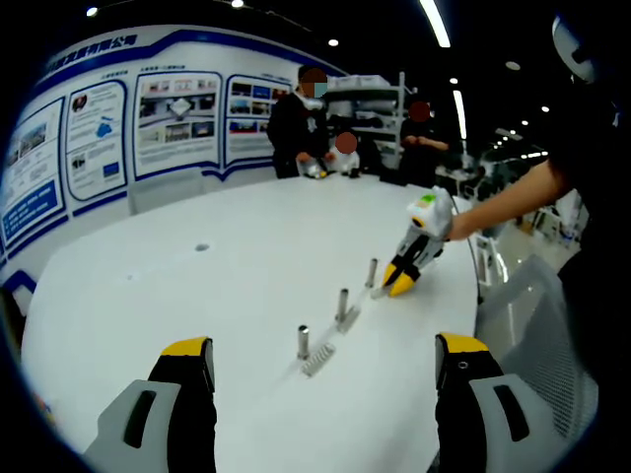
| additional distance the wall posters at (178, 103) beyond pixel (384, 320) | 1.02 m. |
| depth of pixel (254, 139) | 2.19 m. |
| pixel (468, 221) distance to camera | 0.32 m. |
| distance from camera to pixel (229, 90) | 1.66 m. |
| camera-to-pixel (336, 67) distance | 2.65 m. |
